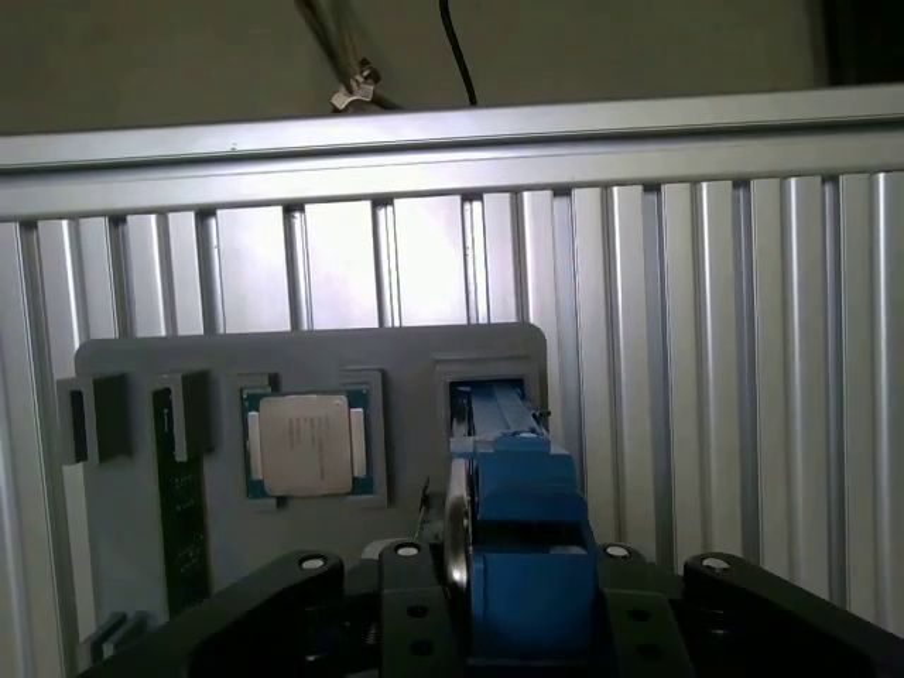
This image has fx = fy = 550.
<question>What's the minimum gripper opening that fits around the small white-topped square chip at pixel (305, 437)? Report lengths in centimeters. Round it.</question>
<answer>4 cm</answer>
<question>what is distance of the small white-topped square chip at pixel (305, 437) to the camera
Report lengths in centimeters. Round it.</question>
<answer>23 cm</answer>
